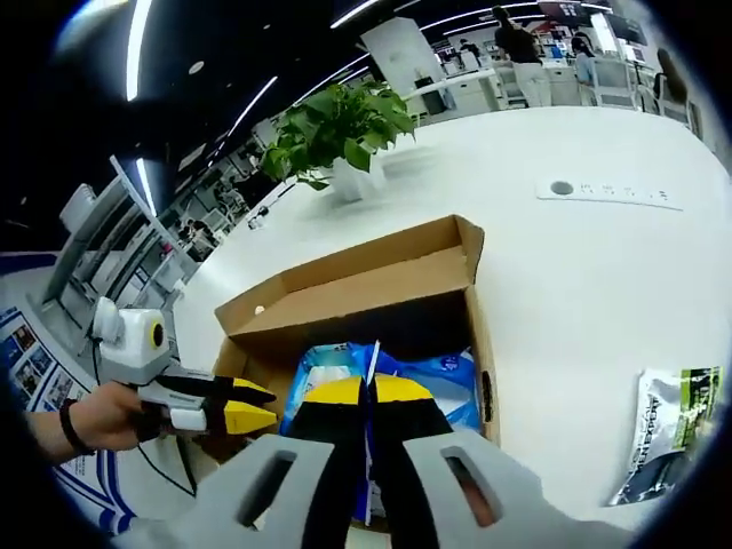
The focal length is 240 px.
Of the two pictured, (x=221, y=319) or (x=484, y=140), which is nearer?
(x=221, y=319)

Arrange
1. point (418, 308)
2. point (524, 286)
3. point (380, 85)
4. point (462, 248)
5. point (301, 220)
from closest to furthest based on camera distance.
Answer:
point (418, 308), point (524, 286), point (462, 248), point (380, 85), point (301, 220)

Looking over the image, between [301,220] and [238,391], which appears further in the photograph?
[301,220]

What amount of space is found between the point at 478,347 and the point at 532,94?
8.911 feet

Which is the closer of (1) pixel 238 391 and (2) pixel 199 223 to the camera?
(1) pixel 238 391

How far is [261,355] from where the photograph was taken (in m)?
0.287

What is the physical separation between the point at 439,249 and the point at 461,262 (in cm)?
8.8

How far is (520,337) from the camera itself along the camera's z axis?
7.28 inches

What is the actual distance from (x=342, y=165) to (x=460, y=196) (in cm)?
27.0

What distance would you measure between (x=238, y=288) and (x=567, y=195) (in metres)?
0.773

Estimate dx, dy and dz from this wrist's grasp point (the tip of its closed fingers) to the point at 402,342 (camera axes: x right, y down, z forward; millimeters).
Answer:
(18, 5, 68)

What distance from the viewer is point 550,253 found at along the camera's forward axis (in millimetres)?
221

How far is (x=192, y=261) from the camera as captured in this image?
66.61 inches

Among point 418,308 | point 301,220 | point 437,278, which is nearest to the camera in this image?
point 418,308

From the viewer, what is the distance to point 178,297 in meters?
1.094

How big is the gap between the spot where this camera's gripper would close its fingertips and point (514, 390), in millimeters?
124

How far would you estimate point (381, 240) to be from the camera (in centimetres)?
32.0

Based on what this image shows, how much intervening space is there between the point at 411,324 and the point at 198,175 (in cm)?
635.7

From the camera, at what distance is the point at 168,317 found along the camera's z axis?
0.883 meters

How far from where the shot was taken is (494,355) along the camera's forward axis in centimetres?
18.9

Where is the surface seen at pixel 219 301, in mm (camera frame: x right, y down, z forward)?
(-458, 95, 642)

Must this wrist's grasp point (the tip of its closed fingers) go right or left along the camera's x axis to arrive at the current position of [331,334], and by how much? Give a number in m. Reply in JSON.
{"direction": "left", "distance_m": 0.044}

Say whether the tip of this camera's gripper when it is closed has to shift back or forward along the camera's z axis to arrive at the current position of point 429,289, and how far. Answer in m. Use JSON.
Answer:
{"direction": "forward", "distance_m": 0.043}

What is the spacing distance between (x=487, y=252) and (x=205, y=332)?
693 millimetres

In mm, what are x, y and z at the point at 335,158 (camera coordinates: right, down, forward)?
(-69, -247, 488)

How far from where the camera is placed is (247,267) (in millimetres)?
692

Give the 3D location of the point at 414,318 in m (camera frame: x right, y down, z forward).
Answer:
(0.035, 0.036, 0.175)
